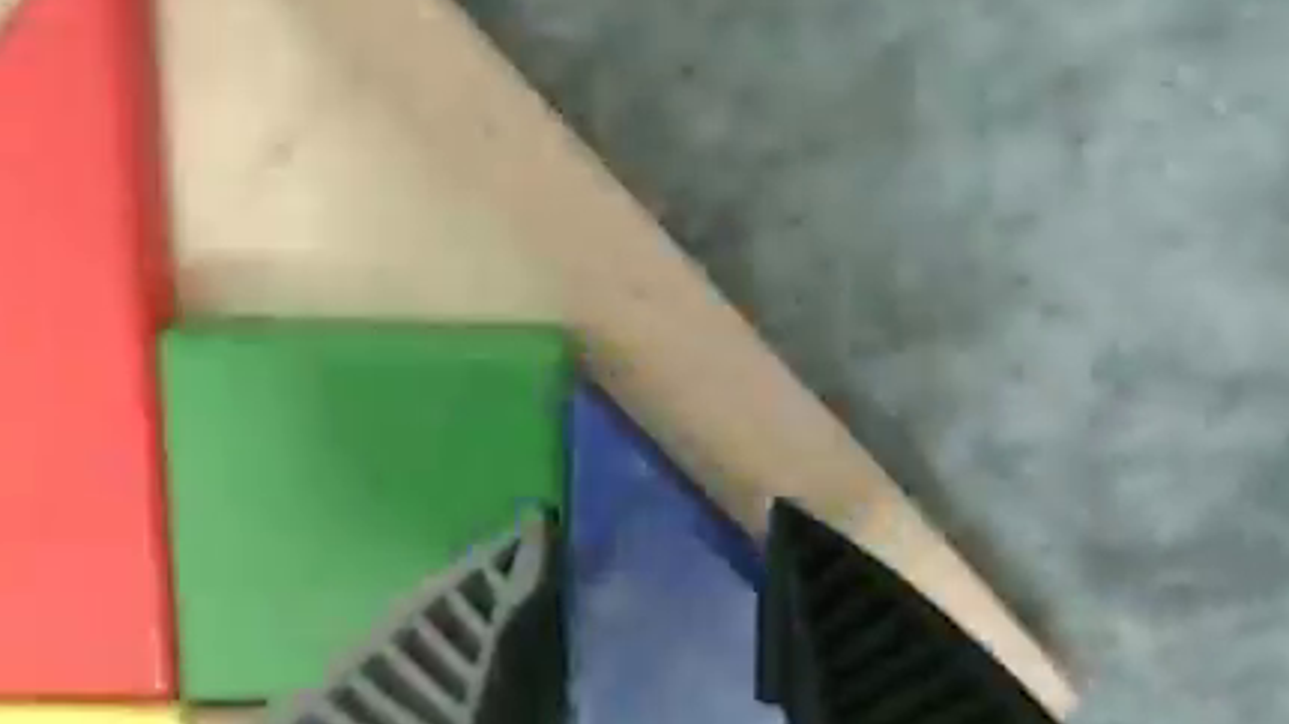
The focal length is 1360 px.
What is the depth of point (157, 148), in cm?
11.7
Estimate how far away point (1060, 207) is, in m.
0.12
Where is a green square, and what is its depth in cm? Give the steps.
Location: (342, 453)
Endpoints: (172, 515), (560, 491)
Size in the image = √((560 - 172)² + (515 - 491)²) = 389 px
Actual size ≈ 3.6 cm
Distance = focal length · actual size / size in the image = 1360 · 3.6 / 389 = 12.6 cm
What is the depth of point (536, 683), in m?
0.12
